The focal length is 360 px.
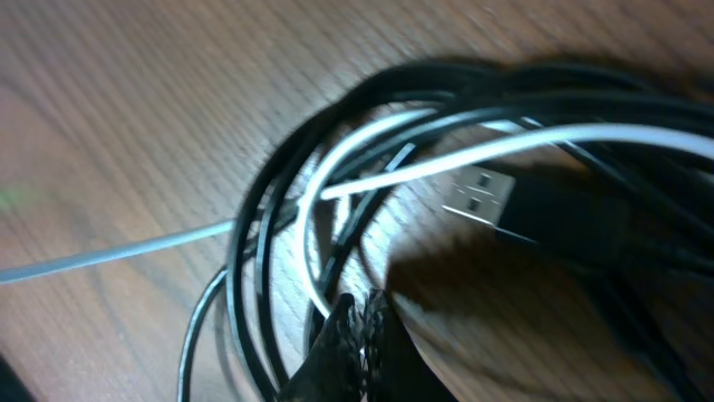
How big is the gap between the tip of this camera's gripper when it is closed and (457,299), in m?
0.03

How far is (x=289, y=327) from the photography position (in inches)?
4.97

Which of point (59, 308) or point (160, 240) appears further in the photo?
point (59, 308)

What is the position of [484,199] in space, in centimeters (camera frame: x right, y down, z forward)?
(3.0, 0.0, 8.3)

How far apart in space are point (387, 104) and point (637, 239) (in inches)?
2.45

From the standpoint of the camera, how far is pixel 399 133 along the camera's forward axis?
85mm

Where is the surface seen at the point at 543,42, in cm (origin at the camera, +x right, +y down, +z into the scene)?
(4.0, -3.3, 7.6)

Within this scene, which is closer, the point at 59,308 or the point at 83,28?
the point at 83,28

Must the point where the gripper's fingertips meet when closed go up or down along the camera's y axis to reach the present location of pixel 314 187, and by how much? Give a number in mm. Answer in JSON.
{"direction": "up", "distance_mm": 38}

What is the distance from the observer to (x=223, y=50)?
10.9cm

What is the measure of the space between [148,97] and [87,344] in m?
0.15

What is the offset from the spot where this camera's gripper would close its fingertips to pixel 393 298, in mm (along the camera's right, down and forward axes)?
(12, -6, 12)

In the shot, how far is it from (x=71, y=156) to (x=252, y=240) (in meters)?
0.10

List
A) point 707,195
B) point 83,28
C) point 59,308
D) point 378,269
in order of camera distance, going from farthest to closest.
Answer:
1. point 59,308
2. point 83,28
3. point 378,269
4. point 707,195

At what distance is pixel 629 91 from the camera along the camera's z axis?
0.228ft

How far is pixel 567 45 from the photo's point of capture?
7.4cm

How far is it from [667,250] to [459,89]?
0.176 ft

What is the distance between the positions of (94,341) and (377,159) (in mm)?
190

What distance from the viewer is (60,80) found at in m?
0.14

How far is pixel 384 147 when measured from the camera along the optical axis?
87 millimetres

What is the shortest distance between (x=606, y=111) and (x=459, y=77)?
3.0 cm

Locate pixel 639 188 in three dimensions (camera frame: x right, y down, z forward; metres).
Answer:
(0.055, -0.002, 0.069)

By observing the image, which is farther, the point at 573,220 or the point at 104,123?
the point at 104,123

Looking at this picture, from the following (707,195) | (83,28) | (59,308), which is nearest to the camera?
(707,195)

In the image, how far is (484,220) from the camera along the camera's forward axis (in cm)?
8.2

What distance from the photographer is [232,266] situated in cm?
11.7

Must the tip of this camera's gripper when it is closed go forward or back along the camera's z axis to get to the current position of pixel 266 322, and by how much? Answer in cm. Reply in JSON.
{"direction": "forward", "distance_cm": 2.8}
